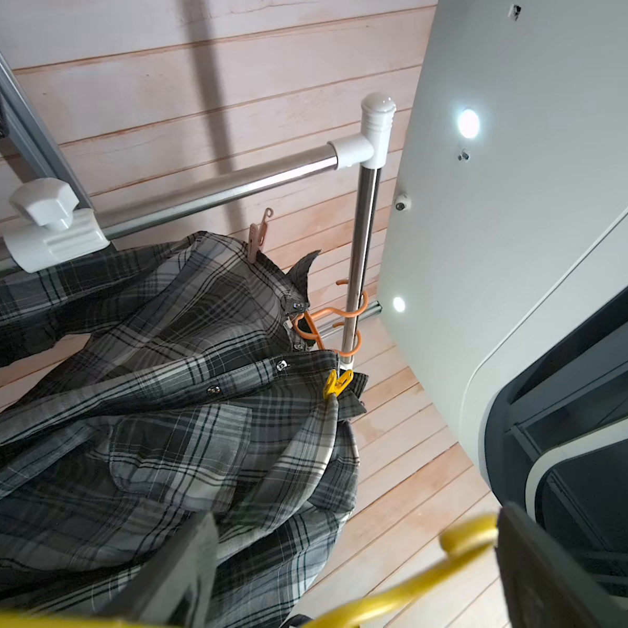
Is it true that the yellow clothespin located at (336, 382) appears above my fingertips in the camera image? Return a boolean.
True.
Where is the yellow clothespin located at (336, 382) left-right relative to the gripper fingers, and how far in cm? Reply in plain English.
Lining my fingers up with the yellow clothespin located at (336, 382) takes a sideways move of 2.4 cm left.
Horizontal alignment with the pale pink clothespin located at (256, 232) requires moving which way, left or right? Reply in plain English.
To line up with the pale pink clothespin located at (256, 232), the gripper must shift left.
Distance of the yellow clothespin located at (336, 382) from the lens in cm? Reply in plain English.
In this image, the depth of the yellow clothespin located at (336, 382) is roughly 41.3 cm.
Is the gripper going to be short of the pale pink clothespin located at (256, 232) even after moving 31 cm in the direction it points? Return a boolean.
True
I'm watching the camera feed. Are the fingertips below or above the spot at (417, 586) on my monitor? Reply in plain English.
In the photo, the fingertips are above the spot at (417, 586).
